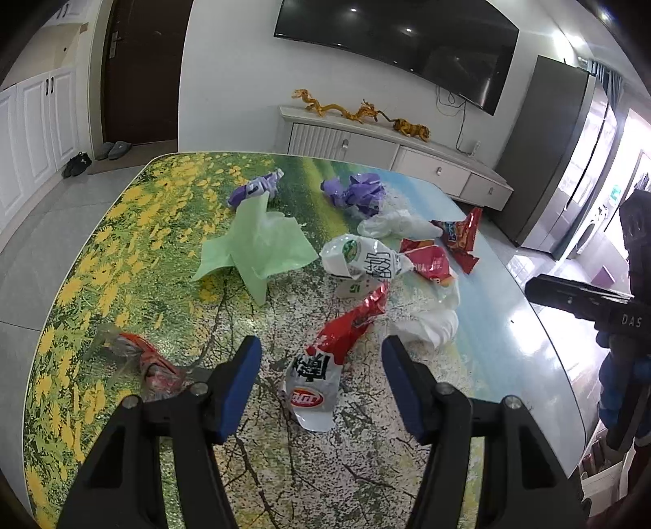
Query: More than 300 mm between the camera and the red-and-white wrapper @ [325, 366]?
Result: no
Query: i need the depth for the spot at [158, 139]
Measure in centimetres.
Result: 152.8 cm
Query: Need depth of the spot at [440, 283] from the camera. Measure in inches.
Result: 9.3 in
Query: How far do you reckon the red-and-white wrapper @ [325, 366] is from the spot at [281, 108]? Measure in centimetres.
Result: 134.3 cm
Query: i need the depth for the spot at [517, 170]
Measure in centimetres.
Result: 146.8 cm
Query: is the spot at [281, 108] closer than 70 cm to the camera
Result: no
